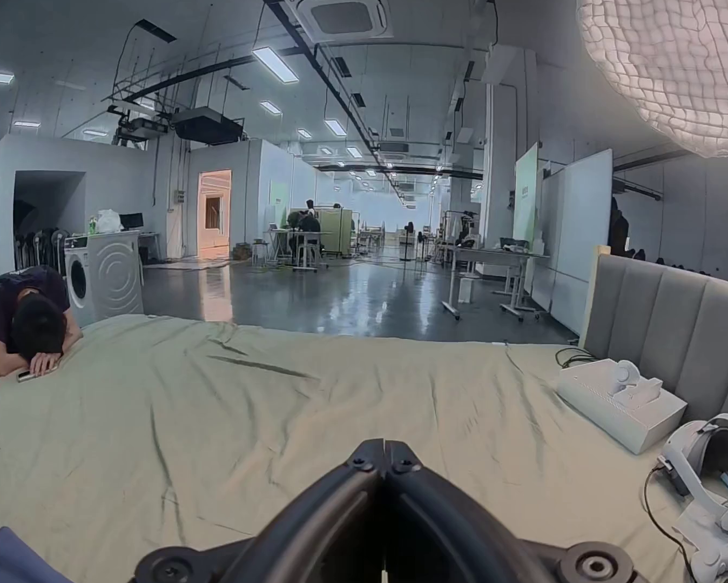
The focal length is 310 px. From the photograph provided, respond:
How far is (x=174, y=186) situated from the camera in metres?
6.63

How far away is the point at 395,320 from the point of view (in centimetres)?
305.6

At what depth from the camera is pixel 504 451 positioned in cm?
45.4

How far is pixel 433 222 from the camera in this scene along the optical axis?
274.90 inches

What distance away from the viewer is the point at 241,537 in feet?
0.91

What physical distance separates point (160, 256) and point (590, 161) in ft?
27.61

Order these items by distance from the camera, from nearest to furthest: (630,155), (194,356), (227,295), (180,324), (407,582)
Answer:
(407,582) < (194,356) < (180,324) < (227,295) < (630,155)

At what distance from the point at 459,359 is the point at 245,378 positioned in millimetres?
593

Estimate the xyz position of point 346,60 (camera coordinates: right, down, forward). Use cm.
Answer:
(-44.6, -516.0, 567.9)

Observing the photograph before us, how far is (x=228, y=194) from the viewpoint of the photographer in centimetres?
726.7

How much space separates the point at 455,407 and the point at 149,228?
8.27 metres

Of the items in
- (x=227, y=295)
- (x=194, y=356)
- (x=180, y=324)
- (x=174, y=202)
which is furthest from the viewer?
(x=174, y=202)

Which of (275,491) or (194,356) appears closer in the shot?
(275,491)

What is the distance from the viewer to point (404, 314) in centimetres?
324.2

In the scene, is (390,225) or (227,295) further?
(390,225)

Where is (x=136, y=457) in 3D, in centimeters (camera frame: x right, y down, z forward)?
(-38.5, 26.5, 37.1)

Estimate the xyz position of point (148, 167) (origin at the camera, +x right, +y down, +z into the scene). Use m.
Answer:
(-5.449, -3.212, 6.202)

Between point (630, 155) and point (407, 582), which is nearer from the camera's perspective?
point (407, 582)

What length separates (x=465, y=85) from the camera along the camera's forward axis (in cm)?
579.8

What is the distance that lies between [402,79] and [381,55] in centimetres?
82.0

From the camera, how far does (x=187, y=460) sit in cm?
39.5

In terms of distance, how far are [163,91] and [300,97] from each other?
3371 mm

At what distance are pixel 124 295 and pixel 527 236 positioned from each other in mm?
4552
